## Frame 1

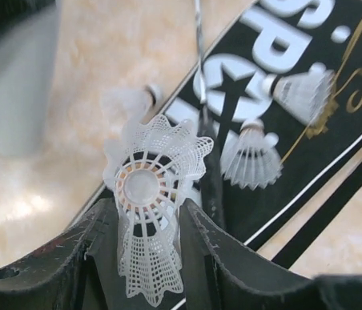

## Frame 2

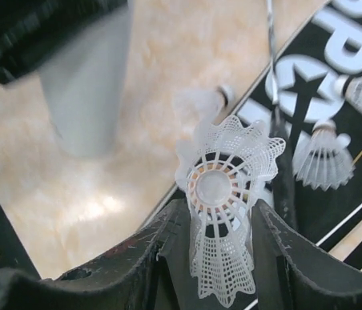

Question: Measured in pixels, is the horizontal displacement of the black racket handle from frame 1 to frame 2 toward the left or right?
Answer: Right.

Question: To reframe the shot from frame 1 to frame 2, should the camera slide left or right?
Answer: Left.

